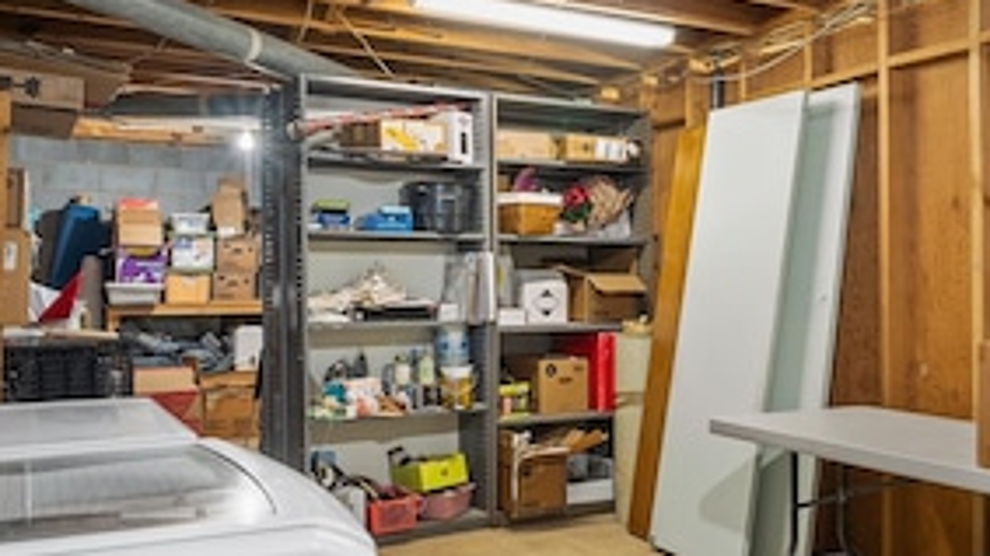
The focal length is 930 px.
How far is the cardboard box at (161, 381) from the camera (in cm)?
406.6
